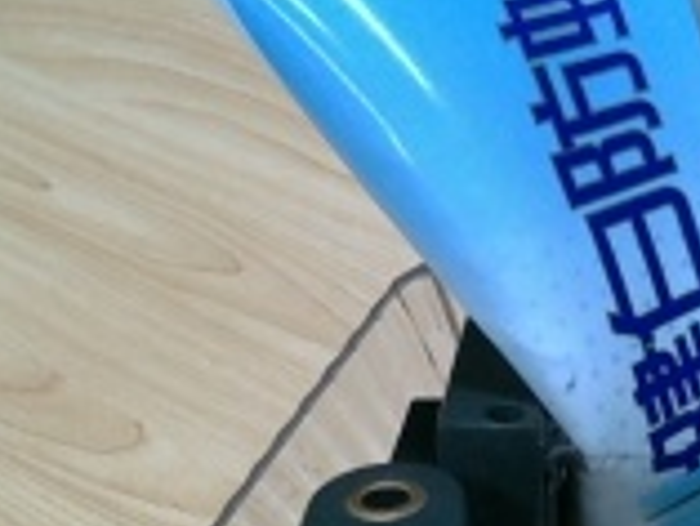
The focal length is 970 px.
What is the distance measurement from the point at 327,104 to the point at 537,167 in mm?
17

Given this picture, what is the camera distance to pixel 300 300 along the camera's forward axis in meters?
0.321

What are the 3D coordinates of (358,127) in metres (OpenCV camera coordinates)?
(0.001, -0.011, 0.080)

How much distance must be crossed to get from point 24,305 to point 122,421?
0.229 feet

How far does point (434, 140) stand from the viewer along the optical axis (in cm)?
7.9

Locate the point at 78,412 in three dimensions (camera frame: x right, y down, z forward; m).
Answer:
(-0.080, 0.046, 0.321)

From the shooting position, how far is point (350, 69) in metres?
0.079

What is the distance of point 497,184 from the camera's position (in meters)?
0.079

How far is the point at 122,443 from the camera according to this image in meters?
0.307

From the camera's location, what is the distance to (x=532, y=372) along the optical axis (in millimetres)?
80

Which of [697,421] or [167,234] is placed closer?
[697,421]

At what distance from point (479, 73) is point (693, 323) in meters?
0.027

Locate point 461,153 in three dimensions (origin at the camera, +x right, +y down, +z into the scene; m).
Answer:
(0.009, -0.009, 0.079)

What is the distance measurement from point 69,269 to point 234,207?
2.32 inches

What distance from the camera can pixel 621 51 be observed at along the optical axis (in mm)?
77

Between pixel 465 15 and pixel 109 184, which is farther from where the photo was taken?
pixel 109 184

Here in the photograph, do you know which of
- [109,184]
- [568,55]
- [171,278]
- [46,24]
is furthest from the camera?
[46,24]

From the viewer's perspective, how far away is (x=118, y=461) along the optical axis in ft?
0.994

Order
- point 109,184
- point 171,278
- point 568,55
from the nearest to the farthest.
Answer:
point 568,55
point 171,278
point 109,184

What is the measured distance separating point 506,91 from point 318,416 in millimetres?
87

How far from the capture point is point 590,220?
7.8 centimetres
